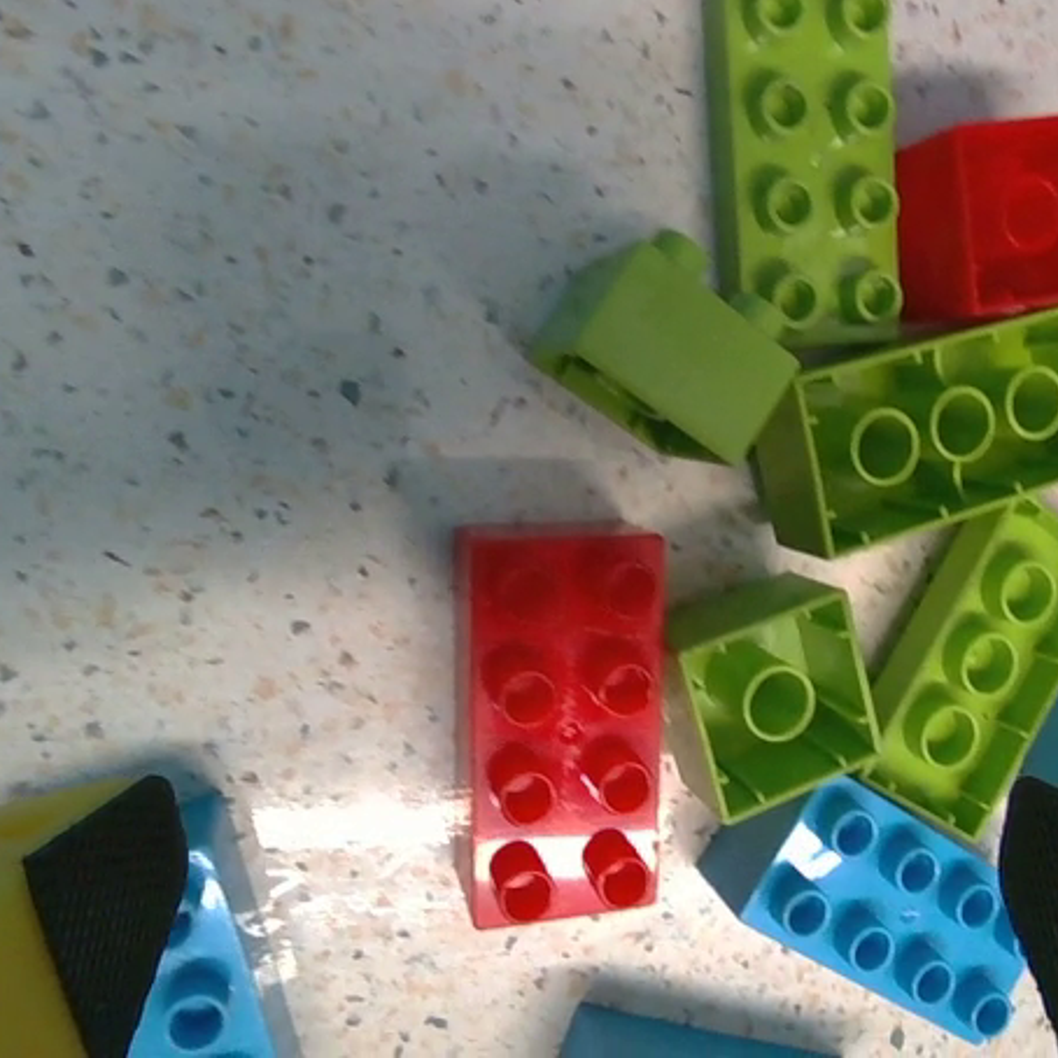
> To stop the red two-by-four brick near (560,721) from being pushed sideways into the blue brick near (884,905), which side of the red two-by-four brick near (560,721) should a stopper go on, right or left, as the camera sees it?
right
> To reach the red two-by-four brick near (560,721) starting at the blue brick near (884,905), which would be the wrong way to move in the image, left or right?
right
